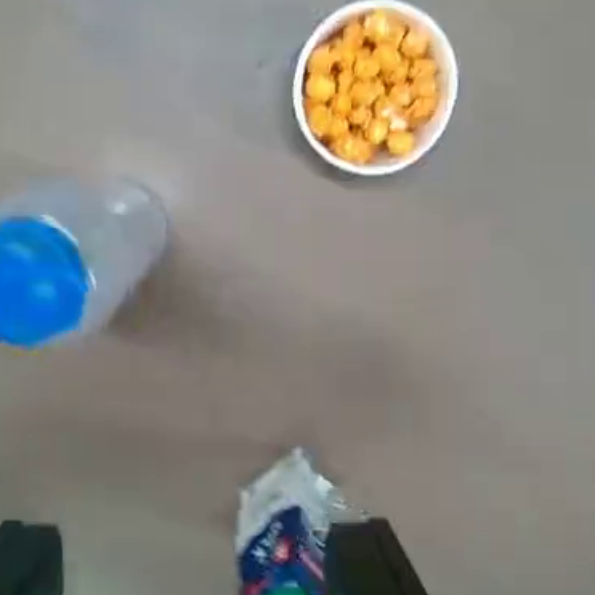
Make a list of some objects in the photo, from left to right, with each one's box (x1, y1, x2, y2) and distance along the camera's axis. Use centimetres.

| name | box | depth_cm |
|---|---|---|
| yellow round snack | [305, 74, 337, 103] | 43.9 |
| yellow round snack | [306, 45, 338, 74] | 43.8 |
| yellow round snack | [308, 104, 332, 140] | 44.7 |
| yellow round snack | [330, 91, 353, 115] | 44.5 |
| yellow round snack | [342, 21, 364, 48] | 43.8 |
| yellow round snack | [353, 56, 380, 79] | 43.9 |
| yellow round snack | [362, 10, 393, 43] | 43.2 |
| yellow round snack | [364, 117, 390, 146] | 45.5 |
| yellow round snack | [385, 130, 415, 157] | 45.5 |
| yellow round snack | [388, 82, 414, 107] | 45.1 |
| yellow round snack | [399, 27, 430, 58] | 43.9 |
| yellow round snack | [409, 58, 438, 80] | 44.4 |
| yellow round snack | [412, 77, 438, 98] | 44.3 |

